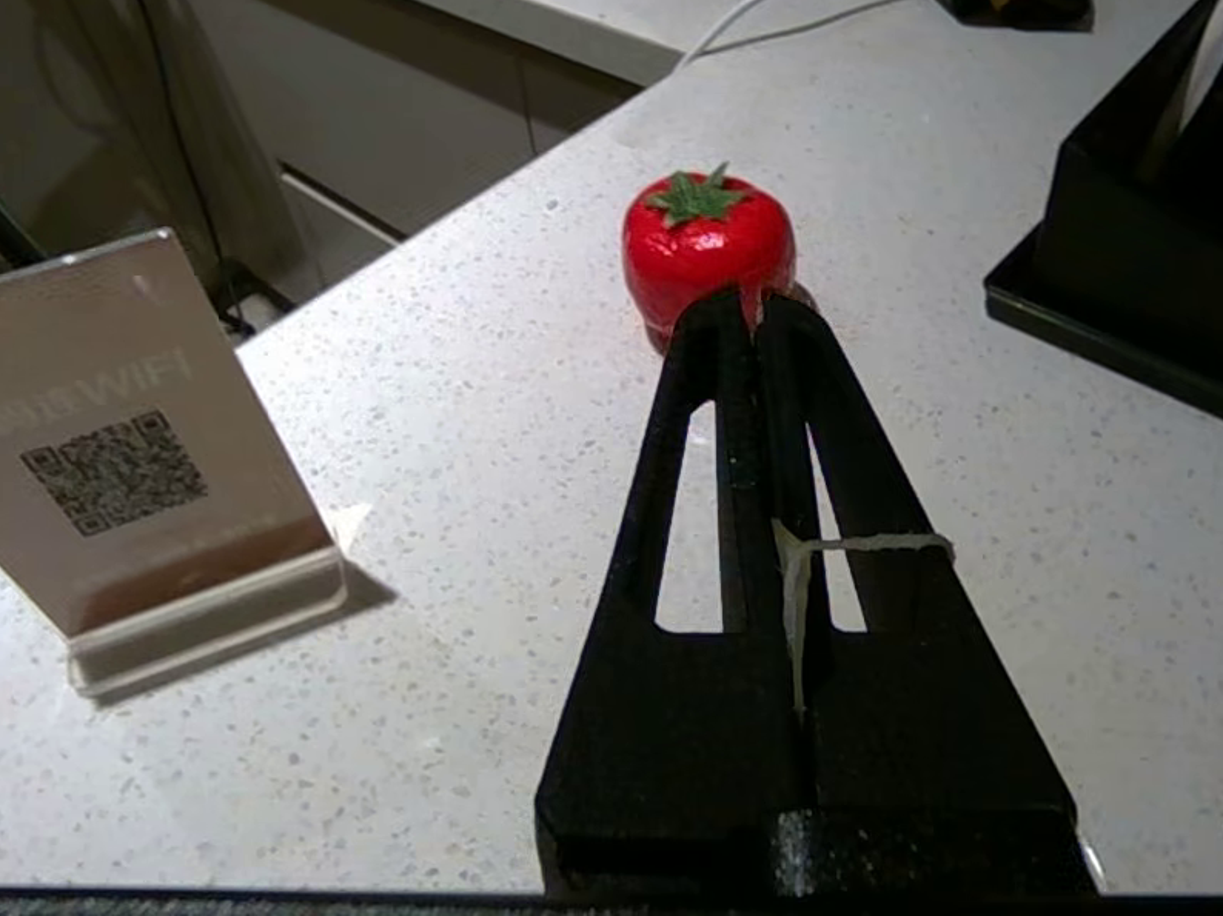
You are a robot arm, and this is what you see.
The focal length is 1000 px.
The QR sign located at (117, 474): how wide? It measures about 4.3 cm.
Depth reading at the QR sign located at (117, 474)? Its depth is about 32.3 cm.
